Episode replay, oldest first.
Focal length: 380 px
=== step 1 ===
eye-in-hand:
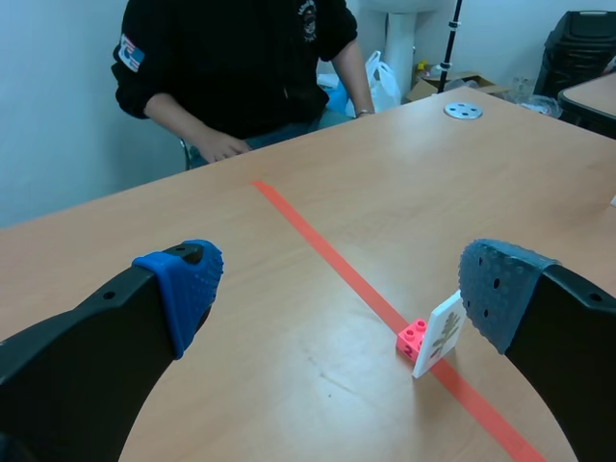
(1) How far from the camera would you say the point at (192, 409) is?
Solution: The point at (192, 409) appears at a camera distance of 32.9 cm.
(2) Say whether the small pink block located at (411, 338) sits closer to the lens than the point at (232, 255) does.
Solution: Yes
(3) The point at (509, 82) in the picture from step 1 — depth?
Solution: From where the picture was taken, the point at (509, 82) in the picture from step 1 is about 240.8 cm away.
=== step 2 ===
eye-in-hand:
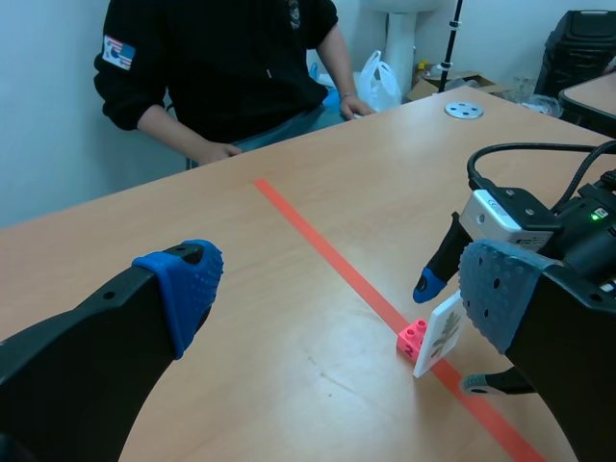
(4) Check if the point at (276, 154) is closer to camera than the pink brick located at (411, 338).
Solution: No
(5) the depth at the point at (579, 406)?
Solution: The point at (579, 406) has a depth from the camera of 8.6 cm.
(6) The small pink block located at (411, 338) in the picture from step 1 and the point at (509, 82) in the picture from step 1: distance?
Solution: The point at (509, 82) in the picture from step 1 lies at a distance from the small pink block located at (411, 338) in the picture from step 1 of about 261.4 cm.
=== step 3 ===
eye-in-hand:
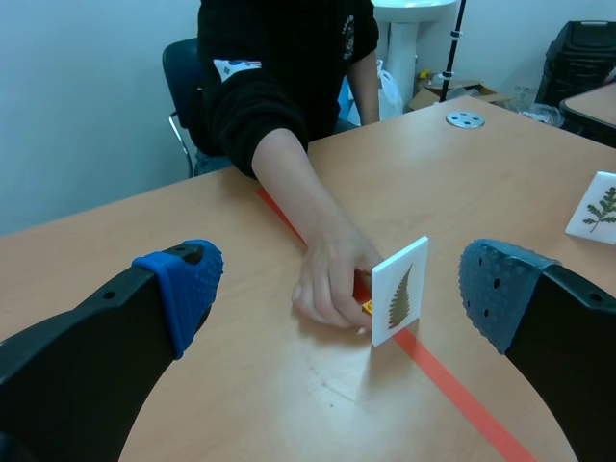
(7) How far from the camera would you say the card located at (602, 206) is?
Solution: Measured from the camera, the card located at (602, 206) is 45.7 cm away.
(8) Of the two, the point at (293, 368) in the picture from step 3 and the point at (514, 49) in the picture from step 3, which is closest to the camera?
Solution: Of the point at (293, 368) in the picture from step 3 and the point at (514, 49) in the picture from step 3, the shallower in depth is the point at (293, 368) in the picture from step 3.
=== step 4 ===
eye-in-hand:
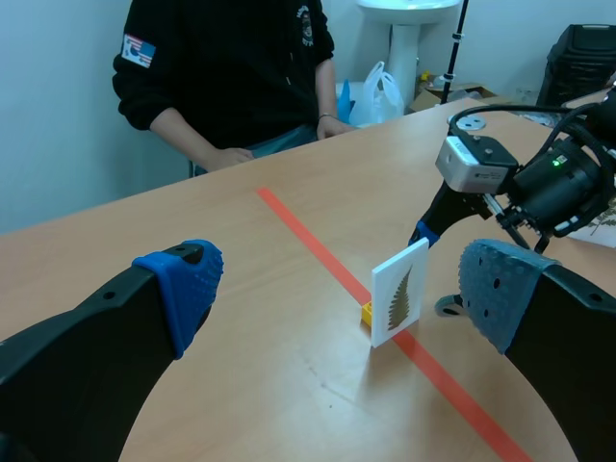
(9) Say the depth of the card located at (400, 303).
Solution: Relative to the camera, the card located at (400, 303) sits at a depth of 35.9 cm.
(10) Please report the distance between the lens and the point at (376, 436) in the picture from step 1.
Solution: Judging by eye, the point at (376, 436) in the picture from step 1 is 30.7 cm from the camera.
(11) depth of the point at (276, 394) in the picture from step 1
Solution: Along the camera's viewing axis, the point at (276, 394) in the picture from step 1 is 33.7 cm out.
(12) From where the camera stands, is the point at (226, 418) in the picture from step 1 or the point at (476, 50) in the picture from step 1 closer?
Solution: Of the two, the point at (226, 418) in the picture from step 1 and the point at (476, 50) in the picture from step 1, the one nearest the camera is the point at (226, 418) in the picture from step 1.
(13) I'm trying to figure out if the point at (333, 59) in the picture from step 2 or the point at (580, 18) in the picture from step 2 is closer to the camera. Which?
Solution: Out of the point at (333, 59) in the picture from step 2 and the point at (580, 18) in the picture from step 2, closest to the camera is the point at (333, 59) in the picture from step 2.
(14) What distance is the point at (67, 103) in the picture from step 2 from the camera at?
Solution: The scene depth at the point at (67, 103) in the picture from step 2 is 83.5 cm.
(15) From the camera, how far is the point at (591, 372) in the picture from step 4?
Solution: The estimated depth of the point at (591, 372) in the picture from step 4 from the camera is 8.4 cm.
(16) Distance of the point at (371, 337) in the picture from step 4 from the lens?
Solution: The point at (371, 337) in the picture from step 4 sits 38.6 cm from the camera.
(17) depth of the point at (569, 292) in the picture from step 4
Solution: The point at (569, 292) in the picture from step 4 has a depth from the camera of 8.8 cm.
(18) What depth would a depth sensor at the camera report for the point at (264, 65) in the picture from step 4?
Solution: From where the picture was taken, the point at (264, 65) in the picture from step 4 is about 88.6 cm away.
